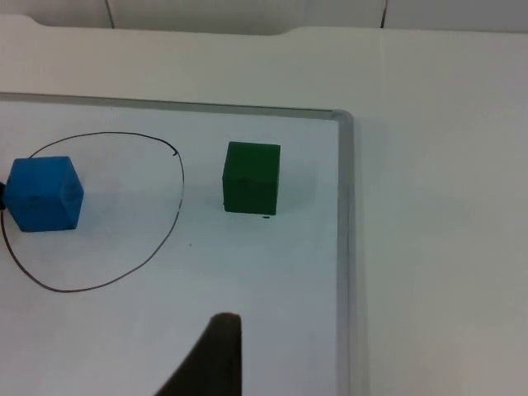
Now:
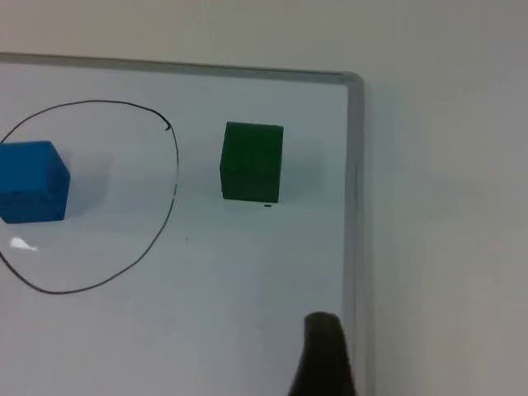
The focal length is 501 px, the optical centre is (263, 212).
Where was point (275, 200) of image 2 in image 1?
[273, 213]
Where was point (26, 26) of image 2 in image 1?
[50, 74]
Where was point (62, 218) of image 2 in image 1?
[74, 227]
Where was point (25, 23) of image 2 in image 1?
[49, 71]
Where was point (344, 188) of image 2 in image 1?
[336, 203]
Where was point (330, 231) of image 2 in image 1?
[324, 238]
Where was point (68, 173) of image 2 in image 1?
[82, 189]
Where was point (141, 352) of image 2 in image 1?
[144, 343]
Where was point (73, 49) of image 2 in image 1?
[92, 91]
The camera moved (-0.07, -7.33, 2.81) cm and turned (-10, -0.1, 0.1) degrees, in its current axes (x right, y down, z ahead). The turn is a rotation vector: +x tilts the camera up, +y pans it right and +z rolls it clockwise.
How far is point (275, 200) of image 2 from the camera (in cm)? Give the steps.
Match in image 1: (273, 213)
Lens distortion: small
Corrected for the turn = (273, 213) rotated by (10, 0.1, -0.1) degrees = (274, 125)
Disparity in y = 125 - 200 = -75 px
Pixels from centre = 125 - 212 = -87 px
Depth = (focal length * move down - pixels from centre * move ahead) / disparity = (501 * (-7.33) - (-87) * 2.81) / (-75) = (-3672.33 - (-244.47)) / (-75) = -3427.86 / (-75) = 45.7 cm
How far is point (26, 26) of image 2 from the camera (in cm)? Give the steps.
Match in image 1: (50, 74)
Lens distortion: small
Corrected for the turn = (50, 74) rotated by (10, 0.1, -0.1) degrees = (36, -25)
Disparity in y = -25 - 26 = -51 px
Pixels from centre = -25 - 212 = -237 px
Depth = (focal length * move down - pixels from centre * move ahead) / disparity = (501 * (-7.33) - (-237) * 2.81) / (-51) = (-3672.33 - (-665.97)) / (-51) = -3006.36 / (-51) = 58.9 cm
